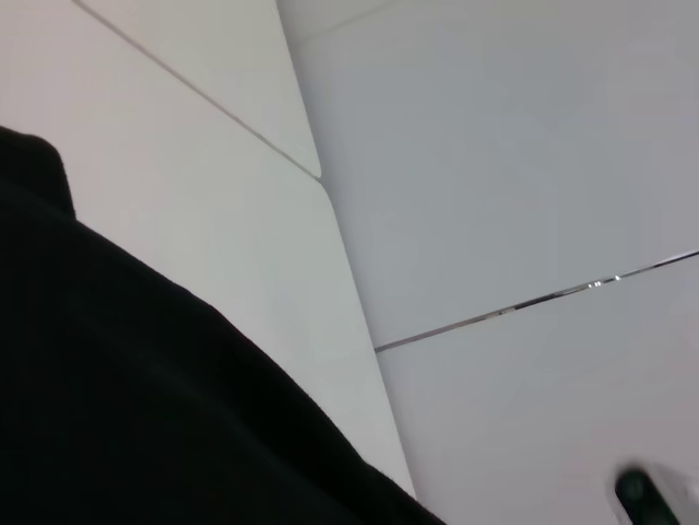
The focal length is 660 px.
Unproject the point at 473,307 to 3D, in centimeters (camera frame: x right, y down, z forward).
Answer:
(12.5, 4.0, 63.1)

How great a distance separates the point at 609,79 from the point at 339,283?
30.7cm

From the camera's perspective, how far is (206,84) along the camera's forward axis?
48.0cm

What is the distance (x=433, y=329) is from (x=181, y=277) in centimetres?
33.5

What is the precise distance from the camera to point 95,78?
34.4 centimetres

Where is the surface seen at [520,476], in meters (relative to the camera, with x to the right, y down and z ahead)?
(0.161, 0.191, 0.607)

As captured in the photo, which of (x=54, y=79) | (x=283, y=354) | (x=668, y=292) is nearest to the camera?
(x=54, y=79)

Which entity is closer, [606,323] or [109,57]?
[109,57]

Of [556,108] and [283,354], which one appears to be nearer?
[283,354]

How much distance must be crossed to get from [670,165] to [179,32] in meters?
0.421

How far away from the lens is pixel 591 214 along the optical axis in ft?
1.975

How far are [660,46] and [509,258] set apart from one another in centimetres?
22.6

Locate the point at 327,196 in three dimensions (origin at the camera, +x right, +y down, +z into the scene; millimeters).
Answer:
(-15, -73, 692)

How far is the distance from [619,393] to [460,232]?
0.655 ft

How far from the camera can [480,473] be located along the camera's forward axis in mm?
619

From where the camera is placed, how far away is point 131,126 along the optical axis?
1.189 ft

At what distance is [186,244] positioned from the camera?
1.235 feet

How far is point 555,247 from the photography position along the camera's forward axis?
610 mm

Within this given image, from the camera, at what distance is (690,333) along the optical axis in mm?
571

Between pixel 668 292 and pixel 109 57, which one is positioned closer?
pixel 109 57

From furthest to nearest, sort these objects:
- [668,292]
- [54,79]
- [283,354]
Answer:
[668,292] → [283,354] → [54,79]

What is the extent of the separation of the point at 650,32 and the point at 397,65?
0.230m

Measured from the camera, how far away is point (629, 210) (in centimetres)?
59.2
